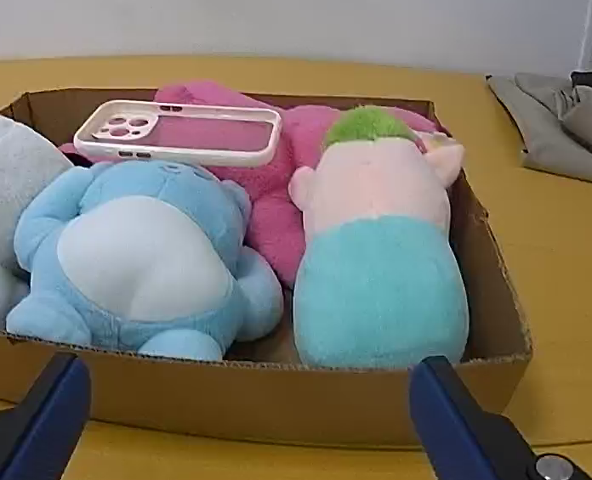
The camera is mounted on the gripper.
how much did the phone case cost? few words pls Can't tell from a photo.
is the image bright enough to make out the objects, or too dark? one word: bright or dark Bright
the depth at the pink plush at (271, 183), in m? Answer in JSON. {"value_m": 0.387}
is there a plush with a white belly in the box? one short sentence Yes, the light blue plush has a white belly.
Is it more than 0.3 meters from the camera to the point at (524, 239)? Answer in JSON. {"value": true}
is the blue plush at (144, 259) more distant from the lens than the pink-rimmed phone case at (182, 133)
Answer in JSON. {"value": false}
